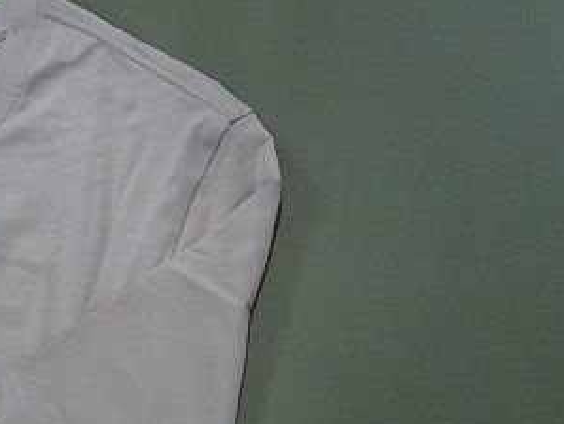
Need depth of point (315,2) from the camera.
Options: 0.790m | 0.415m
0.415m
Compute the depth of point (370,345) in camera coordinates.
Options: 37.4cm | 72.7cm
37.4cm
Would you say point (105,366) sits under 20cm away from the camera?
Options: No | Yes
No
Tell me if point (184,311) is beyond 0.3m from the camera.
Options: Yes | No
Yes
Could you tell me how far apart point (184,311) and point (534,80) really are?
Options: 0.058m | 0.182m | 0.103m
0.182m
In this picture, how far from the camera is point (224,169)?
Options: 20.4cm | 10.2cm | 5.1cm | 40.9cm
40.9cm
